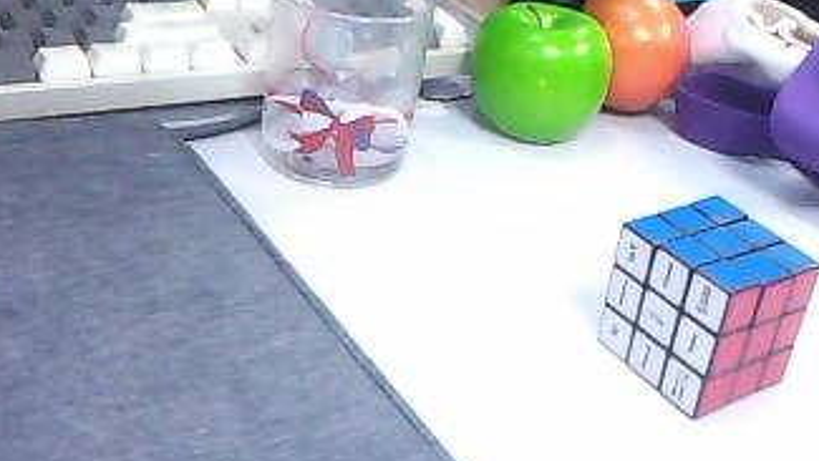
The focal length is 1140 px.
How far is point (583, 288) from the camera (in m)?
0.512
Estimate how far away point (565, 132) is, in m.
0.645
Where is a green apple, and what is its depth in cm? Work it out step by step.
Pixel: (543, 61)
Endpoints: (541, 3), (541, 142)
Span in pixels = 142 − 3 = 139 px
Actual span ≈ 7.9 cm
Depth = focal length × actual span / span in pixels = 1140 × 7.9 / 139 = 64.8 cm
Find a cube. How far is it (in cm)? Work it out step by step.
Pixel: (706, 301)
Endpoints: (617, 248), (787, 361)
Span in pixels = √((787 − 617)² + (361 − 248)²) = 204 px
Actual span ≈ 8.2 cm
Depth = focal length × actual span / span in pixels = 1140 × 8.2 / 204 = 45.8 cm
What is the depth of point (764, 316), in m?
0.440
